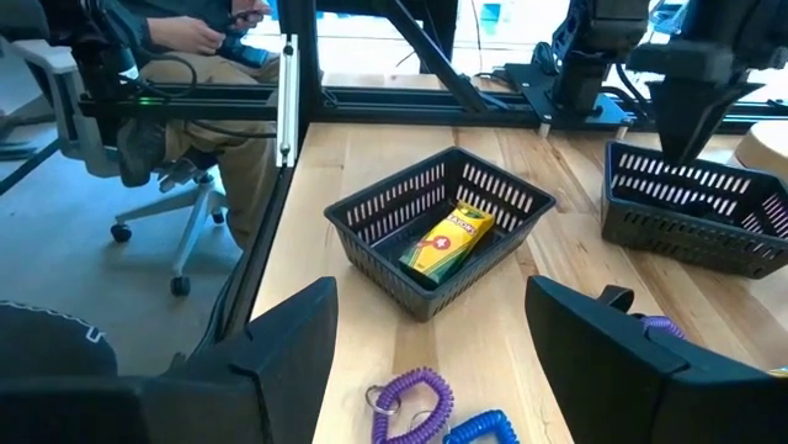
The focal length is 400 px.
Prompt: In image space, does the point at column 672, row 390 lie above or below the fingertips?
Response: below

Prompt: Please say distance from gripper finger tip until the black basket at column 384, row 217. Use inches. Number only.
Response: 9.3

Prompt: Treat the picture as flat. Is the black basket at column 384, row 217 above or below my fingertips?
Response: above

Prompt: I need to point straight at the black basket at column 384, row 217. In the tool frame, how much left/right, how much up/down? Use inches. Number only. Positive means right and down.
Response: [-1.0, 2.5]

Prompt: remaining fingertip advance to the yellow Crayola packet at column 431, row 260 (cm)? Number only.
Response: 19.3

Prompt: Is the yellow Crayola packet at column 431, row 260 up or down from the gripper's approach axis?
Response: down

